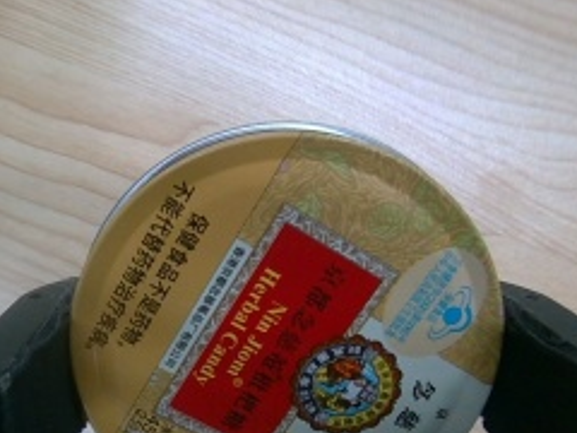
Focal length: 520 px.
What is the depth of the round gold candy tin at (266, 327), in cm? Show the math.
Actual span ≈ 6.0 cm
Edge pixels: (73, 327), (501, 327)
Span in pixels = 501 - 73 = 428 px
Depth = focal length * actual span / span in pixels = 520 * 6.0 / 428 = 7.3 cm
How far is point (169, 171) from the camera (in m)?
0.066
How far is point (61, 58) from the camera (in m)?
0.177
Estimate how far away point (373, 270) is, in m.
0.070
